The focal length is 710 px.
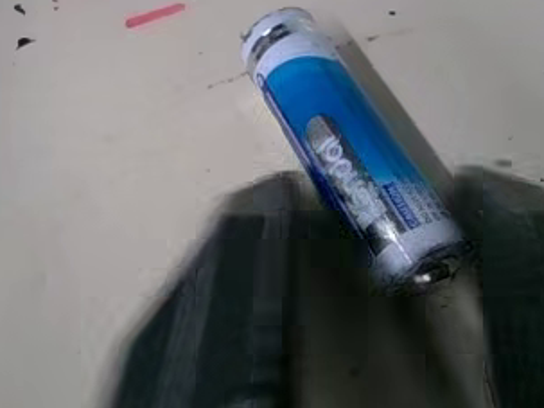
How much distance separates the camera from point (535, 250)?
76 millimetres

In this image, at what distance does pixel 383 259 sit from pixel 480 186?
0.057 ft

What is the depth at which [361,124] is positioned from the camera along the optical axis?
3.75 inches

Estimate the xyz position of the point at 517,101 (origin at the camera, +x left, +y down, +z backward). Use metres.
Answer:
(-0.038, -0.016, -0.105)

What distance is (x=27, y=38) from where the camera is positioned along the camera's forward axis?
0.127 meters

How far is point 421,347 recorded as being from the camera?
91 millimetres

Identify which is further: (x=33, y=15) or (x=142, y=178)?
(x=33, y=15)

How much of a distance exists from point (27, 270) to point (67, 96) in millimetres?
32

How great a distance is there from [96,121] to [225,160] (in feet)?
0.077

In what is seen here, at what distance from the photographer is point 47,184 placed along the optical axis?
110 millimetres

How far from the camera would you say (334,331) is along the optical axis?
94mm

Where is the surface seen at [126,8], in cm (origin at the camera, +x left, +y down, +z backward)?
(2.7, -3.6, -12.8)

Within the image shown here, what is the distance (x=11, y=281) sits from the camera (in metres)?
0.102

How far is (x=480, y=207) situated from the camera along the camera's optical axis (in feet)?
0.287

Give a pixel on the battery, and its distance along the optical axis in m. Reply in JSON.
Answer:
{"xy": [356, 151], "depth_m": 0.093}

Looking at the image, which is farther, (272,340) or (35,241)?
(35,241)

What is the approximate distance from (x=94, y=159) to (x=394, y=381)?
0.057 meters
